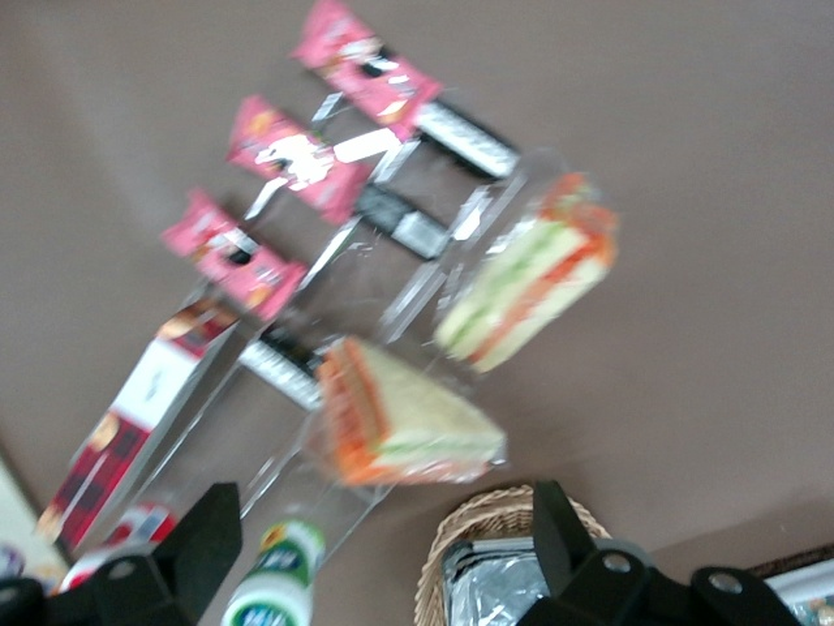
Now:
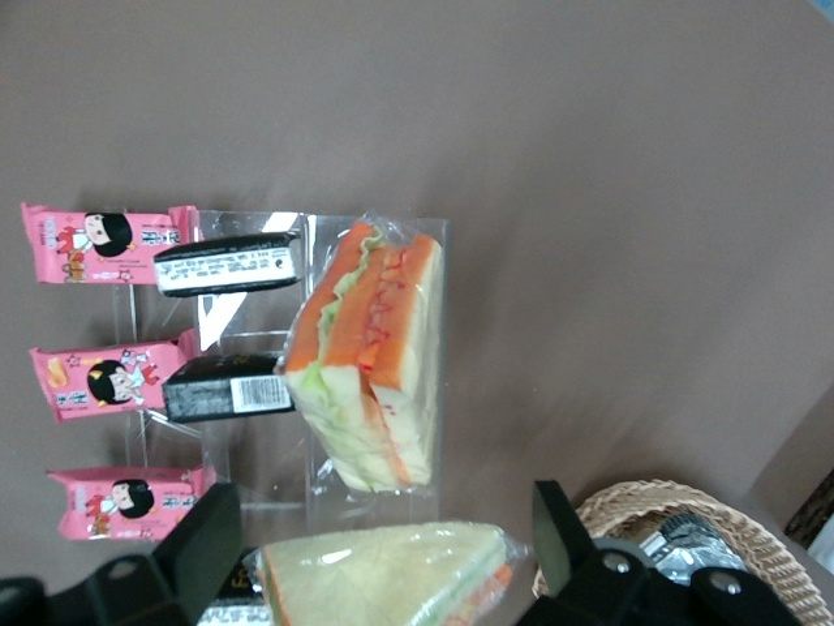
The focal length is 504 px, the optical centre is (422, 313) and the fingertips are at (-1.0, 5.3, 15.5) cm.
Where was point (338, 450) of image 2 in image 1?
[484, 294]
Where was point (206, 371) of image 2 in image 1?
[395, 195]
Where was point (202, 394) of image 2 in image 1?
[381, 209]
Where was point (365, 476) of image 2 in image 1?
[461, 332]
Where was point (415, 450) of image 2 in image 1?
[529, 329]
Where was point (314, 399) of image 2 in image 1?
[532, 240]
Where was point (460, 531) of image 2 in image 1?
[480, 417]
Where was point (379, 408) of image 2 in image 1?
[562, 276]
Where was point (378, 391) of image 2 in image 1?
[584, 262]
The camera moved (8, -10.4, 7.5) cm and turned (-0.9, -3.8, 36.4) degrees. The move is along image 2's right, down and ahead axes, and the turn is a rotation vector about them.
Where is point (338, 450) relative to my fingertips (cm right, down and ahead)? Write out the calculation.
In image 1: (484, 294)
Lens distortion: small
With the camera's turn undone = (484, 294) rotated by (0.9, 3.8, -36.4) degrees = (490, 243)
Parallax in y = 243 - 450 = -207 px
Pixels from centre = 243 - 313 = -70 px
Depth = (focal length * move down - pixels from centre * move ahead) / parallax = (504 * (-10.4) - (-70) * 7.5) / (-207) = (-5241.6 - (-525)) / (-207) = -4716.6 / (-207) = 22.8 cm
Right of the camera = (x - centre x) * depth / focal length = (338 - 422) * 22.8 / 504 = -3.8 cm
Down from the camera = (y - centre y) * depth / focal length = (450 - 313) * 22.8 / 504 = 6.2 cm
Offset = (right, down, depth) - fingertips = (-3.8, 6.2, 22.8) - (-1.0, 5.3, 15.5) = (-2.8, 0.9, 7.3) cm
Would closing now pinch that exact spot? no
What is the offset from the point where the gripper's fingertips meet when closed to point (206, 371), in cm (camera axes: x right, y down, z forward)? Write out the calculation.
In image 1: (395, 195)
Lens distortion: small
With the camera's turn undone = (395, 195) rotated by (0.9, 3.8, -36.4) degrees = (359, 217)
Parallax in y = 217 - 371 = -154 px
Pixels from centre = 217 - 313 = -96 px
Depth = (focal length * move down - pixels from centre * move ahead) / parallax = (504 * (-10.4) - (-96) * 7.5) / (-154) = (-5241.6 - (-720)) / (-154) = -4521.6 / (-154) = 29.4 cm
Right of the camera = (x - centre x) * depth / focal length = (206 - 422) * 29.4 / 504 = -12.6 cm
Down from the camera = (y - centre y) * depth / focal length = (371 - 313) * 29.4 / 504 = 3.4 cm
Offset = (right, down, depth) - fingertips = (-12.6, 3.4, 29.4) - (-1.0, 5.3, 15.5) = (-11.6, -1.9, 13.9) cm
Would closing now pinch that exact spot? no
